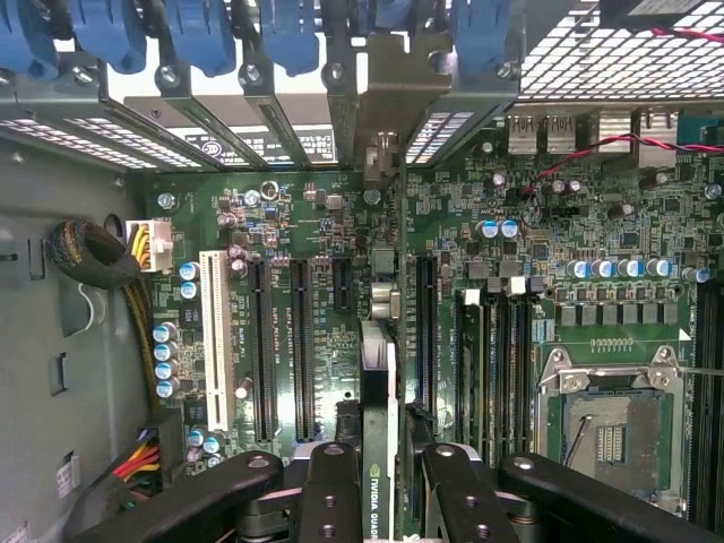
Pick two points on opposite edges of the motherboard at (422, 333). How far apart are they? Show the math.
Physical size ≈ 27.0 cm
Opposite edges: (159, 352), (696, 314)
Size in the image = sqrt((696 - 159)^2 + (352 - 314)^2) = 538 px
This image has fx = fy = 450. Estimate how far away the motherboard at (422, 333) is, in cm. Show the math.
Depth = focal length * physical size / size in the image = 450 * 27.0 / 538 = 22.6 cm
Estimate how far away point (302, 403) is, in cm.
22.3
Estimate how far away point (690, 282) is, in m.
0.224
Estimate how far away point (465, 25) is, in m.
0.094
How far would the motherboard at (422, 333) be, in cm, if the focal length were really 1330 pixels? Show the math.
Depth = focal length * physical size / size in the image = 1330 * 27.0 / 538 = 66.7 cm
